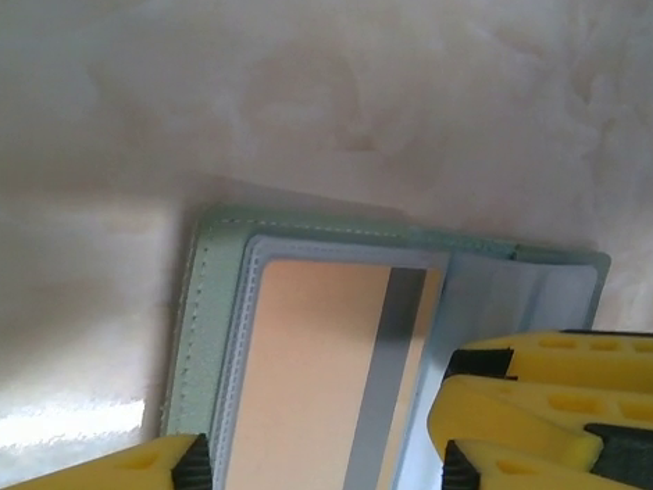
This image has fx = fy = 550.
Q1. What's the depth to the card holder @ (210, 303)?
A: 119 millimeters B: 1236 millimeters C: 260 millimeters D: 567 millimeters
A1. A

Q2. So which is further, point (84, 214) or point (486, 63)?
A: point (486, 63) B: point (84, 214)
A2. A

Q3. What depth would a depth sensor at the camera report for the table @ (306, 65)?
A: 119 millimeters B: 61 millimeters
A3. A

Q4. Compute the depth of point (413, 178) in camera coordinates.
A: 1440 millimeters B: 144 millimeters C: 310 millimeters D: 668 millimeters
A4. B

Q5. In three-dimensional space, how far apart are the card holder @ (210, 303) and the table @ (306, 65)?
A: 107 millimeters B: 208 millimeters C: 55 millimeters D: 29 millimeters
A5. C

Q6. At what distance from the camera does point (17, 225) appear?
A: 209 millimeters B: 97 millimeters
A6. B

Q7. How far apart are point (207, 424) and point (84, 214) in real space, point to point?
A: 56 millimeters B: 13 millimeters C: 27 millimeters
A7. A

